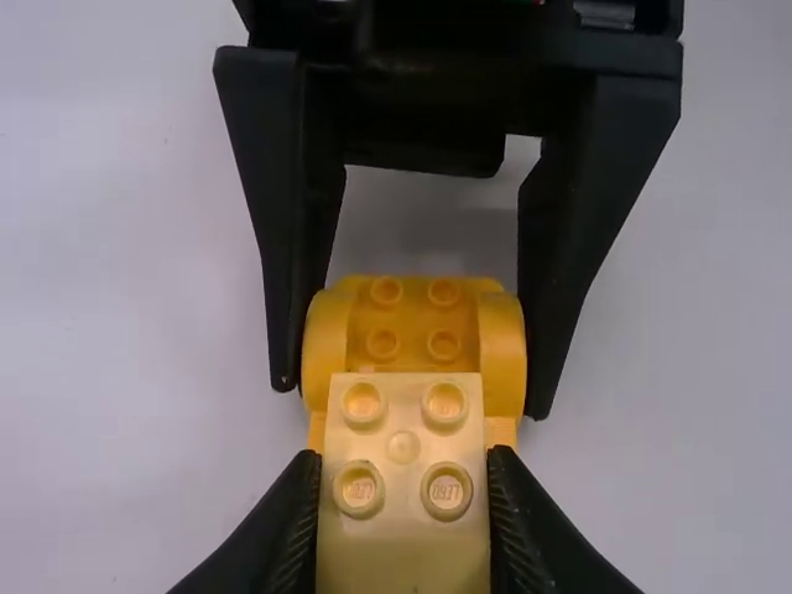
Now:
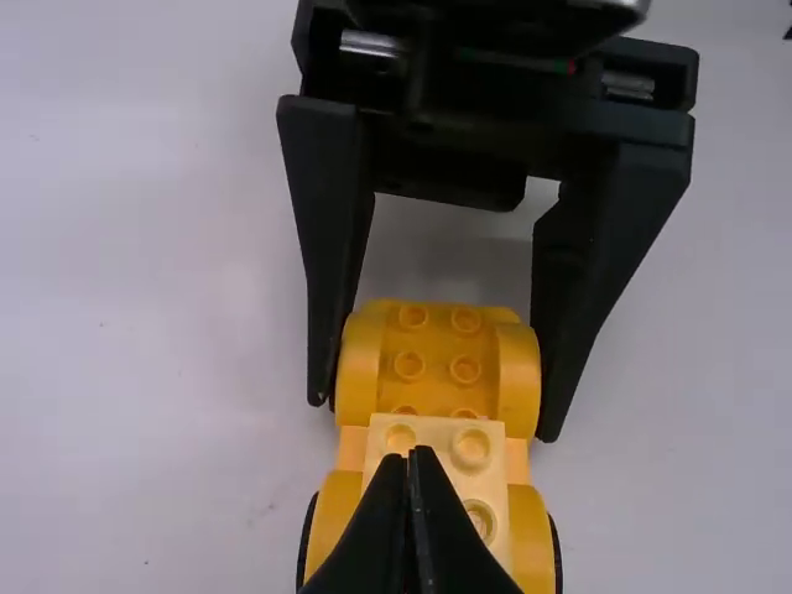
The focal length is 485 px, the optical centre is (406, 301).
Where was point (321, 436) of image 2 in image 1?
[293, 428]
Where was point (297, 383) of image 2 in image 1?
[263, 372]
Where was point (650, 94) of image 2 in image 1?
[630, 23]
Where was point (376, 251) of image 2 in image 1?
[353, 231]
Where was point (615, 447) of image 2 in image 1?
[615, 430]
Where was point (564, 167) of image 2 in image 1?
[540, 117]
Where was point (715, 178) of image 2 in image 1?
[721, 137]
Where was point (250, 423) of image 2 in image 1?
[218, 417]
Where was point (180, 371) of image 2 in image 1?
[144, 365]
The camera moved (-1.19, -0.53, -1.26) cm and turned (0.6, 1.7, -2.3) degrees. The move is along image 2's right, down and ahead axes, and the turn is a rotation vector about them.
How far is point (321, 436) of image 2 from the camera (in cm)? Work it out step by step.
In image 1: (293, 428)
Lens distortion: small
Without the rotation = (293, 428) rotated by (-0.6, -1.7, 2.3) degrees = (272, 429)
Shift in x = 272 − 321 = -49 px
Pixels from centre = 272 − 406 = -134 px
Depth = (focal length × move right − pixels from centre × move ahead) / shift = (485 × (-1.19) − (-134) × (-1.26)) / (-49) = (-577.15 − 168.84) / (-49) = -745.99 / (-49) = 15.2 cm
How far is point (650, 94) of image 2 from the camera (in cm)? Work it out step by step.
In image 1: (630, 23)
Lens distortion: small
Without the rotation = (630, 23) rotated by (-0.6, -1.7, 2.3) degrees = (622, 42)
Shift in y = 42 − 94 = -52 px
Pixels from centre = 42 − 301 = -259 px
Depth = (focal length × move down − pixels from centre × move ahead) / shift = (485 × (-0.53) − (-259) × (-1.26)) / (-52) = (-257.05 − 326.34) / (-52) = -583.39 / (-52) = 11.2 cm
